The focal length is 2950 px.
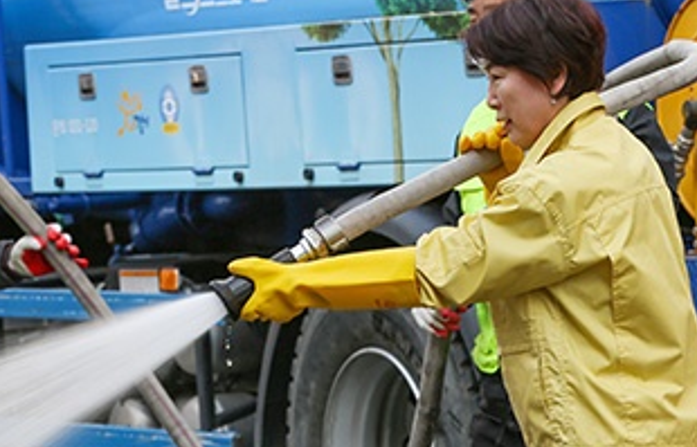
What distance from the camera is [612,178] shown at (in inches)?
209

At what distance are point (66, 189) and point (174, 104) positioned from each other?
697mm

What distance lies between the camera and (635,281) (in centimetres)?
530

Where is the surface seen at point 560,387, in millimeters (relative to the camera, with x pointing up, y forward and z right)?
(-297, 5334, 385)

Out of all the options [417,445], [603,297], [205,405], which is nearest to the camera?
[603,297]

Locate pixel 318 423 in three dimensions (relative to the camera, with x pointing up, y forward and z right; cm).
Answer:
(-57, 841, -9)

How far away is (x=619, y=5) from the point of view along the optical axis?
741 centimetres

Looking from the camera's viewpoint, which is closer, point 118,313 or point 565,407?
point 565,407

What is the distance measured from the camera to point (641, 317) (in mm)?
5319

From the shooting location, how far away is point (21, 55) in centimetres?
971

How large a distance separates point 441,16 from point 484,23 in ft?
7.86

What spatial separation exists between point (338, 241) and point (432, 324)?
50 cm

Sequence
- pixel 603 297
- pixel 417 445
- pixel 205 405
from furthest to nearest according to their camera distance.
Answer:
1. pixel 205 405
2. pixel 417 445
3. pixel 603 297

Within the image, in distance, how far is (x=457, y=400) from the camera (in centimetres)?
773

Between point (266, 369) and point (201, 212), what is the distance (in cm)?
76

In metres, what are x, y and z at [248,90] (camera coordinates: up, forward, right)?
(0.38, 8.59, -0.29)

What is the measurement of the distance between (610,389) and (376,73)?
2.90 meters

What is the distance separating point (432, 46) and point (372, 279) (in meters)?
2.49

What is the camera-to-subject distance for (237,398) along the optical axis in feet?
29.5

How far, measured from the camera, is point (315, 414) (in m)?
8.41

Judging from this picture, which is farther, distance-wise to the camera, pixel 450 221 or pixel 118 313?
pixel 118 313

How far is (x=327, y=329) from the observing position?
27.4ft

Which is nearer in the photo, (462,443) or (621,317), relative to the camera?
(621,317)
